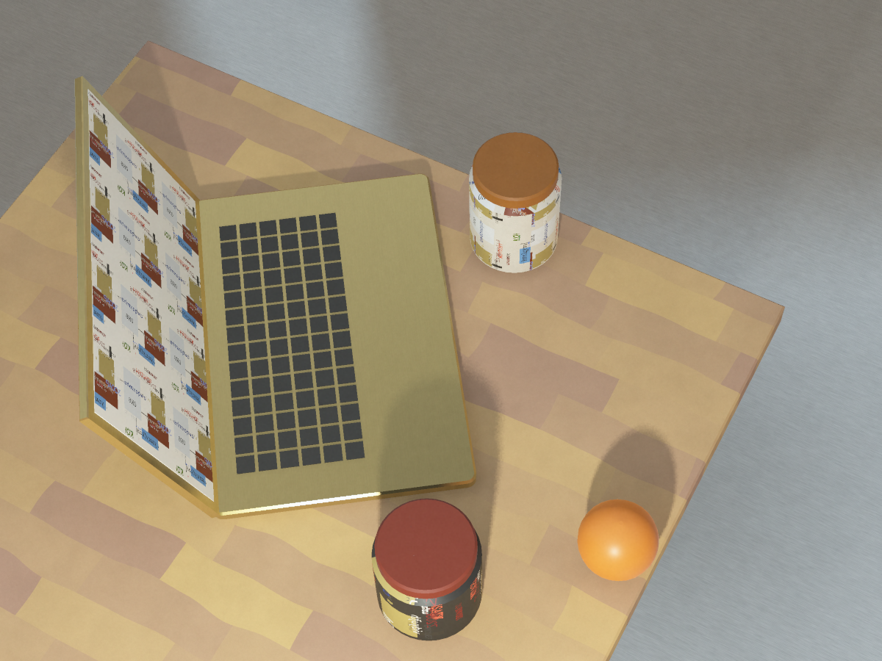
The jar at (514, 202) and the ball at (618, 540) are 0.31 m apart.
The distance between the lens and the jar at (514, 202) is 1.39 m.
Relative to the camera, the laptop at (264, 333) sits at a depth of 1.44 m.
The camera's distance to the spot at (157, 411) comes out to 1.29 m.
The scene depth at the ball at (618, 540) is 1.27 m.
